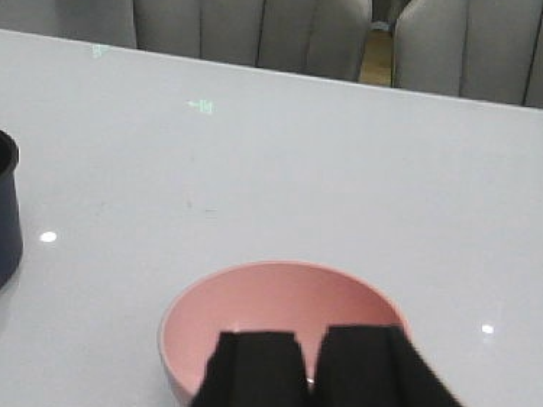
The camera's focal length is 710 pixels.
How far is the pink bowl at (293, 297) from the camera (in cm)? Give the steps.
Physical size ≈ 13.1 cm
Edge pixels: (160, 345), (384, 297)
Apparent size = √((384 - 160)² + (345 - 297)²) = 229 px
Depth = focal length × physical size / apparent size = 710 × 13.1 / 229 = 40.6 cm
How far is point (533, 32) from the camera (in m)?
1.28
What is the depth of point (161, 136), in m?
0.75
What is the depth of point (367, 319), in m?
0.42
